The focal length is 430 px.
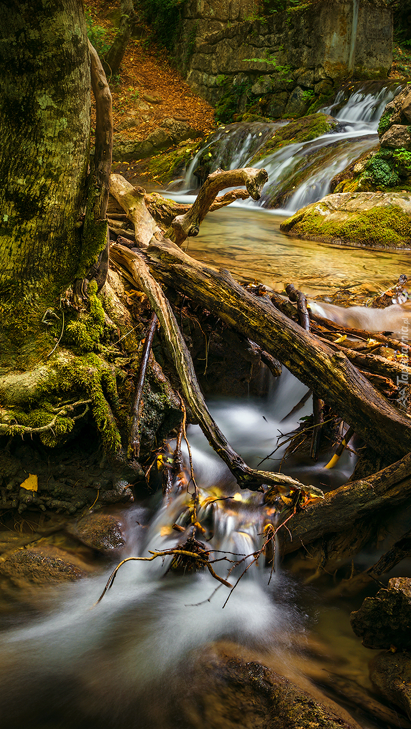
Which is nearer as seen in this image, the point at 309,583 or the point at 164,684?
the point at 164,684

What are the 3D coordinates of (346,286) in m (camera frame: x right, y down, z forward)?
(1.70, -0.94, 5.20)

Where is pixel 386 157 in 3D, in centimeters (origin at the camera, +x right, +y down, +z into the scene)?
(364, -418, 870)

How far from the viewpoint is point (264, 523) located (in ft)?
9.19

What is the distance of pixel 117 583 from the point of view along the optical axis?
2613 mm

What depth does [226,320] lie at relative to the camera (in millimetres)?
3258

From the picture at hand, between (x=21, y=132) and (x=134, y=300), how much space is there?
1.35 m

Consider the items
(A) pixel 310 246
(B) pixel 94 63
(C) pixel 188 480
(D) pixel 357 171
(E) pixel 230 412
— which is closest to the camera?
(B) pixel 94 63

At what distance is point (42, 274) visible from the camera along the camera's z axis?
8.60ft

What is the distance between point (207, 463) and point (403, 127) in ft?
28.5

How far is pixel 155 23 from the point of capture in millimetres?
20859

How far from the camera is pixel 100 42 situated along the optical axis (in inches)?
701

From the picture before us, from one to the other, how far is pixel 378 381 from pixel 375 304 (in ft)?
6.36

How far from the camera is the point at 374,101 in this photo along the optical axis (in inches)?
524

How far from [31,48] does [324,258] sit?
517 centimetres

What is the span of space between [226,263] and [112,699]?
492cm

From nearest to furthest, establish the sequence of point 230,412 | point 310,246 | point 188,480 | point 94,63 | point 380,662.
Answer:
point 380,662 < point 94,63 < point 188,480 < point 230,412 < point 310,246

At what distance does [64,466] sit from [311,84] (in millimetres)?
17298

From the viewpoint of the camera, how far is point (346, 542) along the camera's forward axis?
8.32ft

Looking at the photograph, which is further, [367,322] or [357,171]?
[357,171]

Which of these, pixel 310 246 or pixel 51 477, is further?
pixel 310 246

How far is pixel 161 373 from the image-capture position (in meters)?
3.18

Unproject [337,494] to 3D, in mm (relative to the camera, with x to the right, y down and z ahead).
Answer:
(731, 719, 2387)
